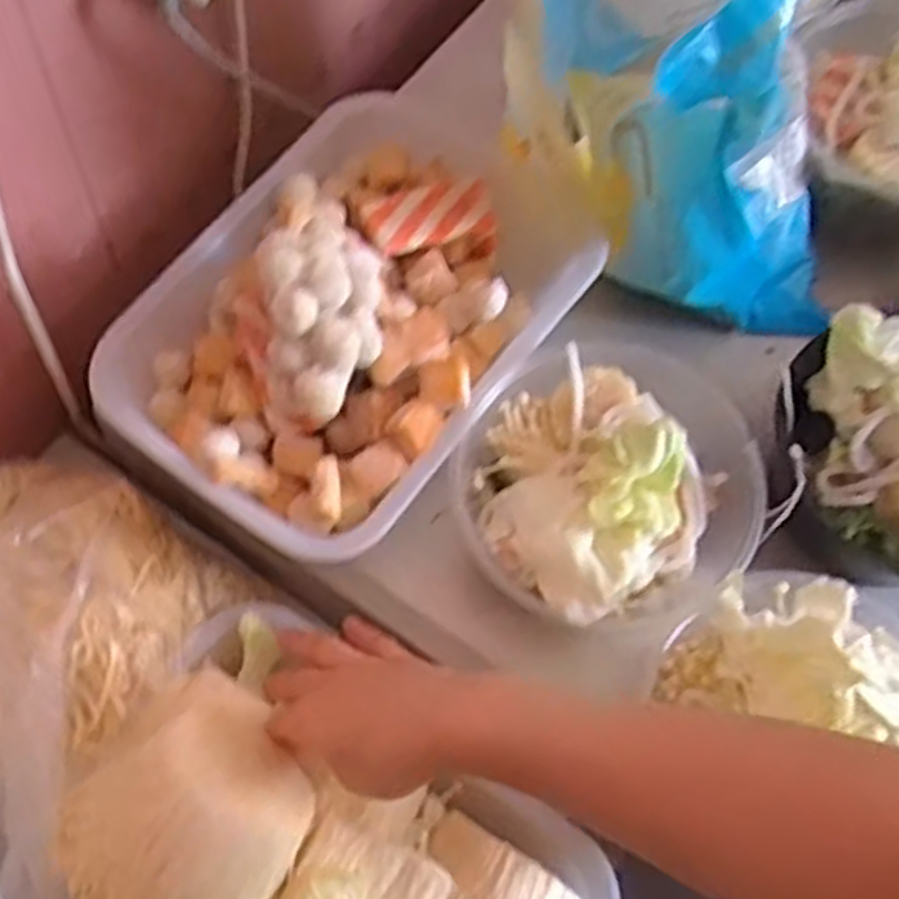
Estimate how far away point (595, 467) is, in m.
0.50
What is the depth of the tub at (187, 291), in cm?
56.3
